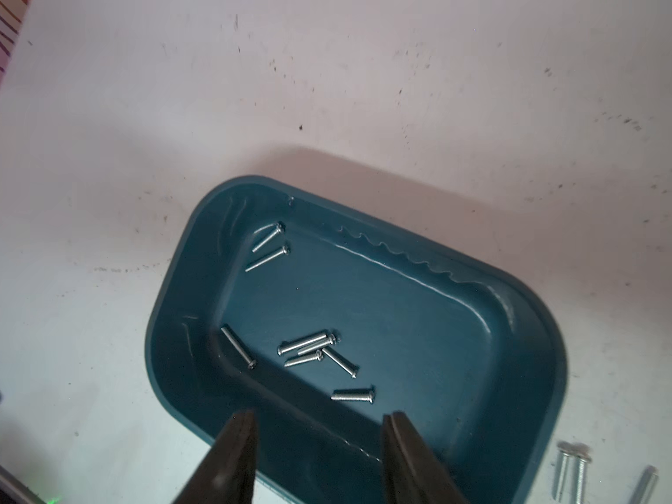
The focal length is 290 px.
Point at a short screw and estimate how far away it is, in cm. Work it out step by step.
Position in the image: (225, 330)
Edge pixels: (224, 326), (253, 367)
Size in pixels = sqrt((253 - 224)**2 + (367 - 326)**2) = 50 px
Physical size ~ 4.2 cm
Distance from the camera = focal length * physical size / size in pixels = 290 * 4.2 / 50 = 24.4 cm
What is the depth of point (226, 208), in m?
0.229
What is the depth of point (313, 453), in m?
0.212
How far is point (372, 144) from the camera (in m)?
0.251
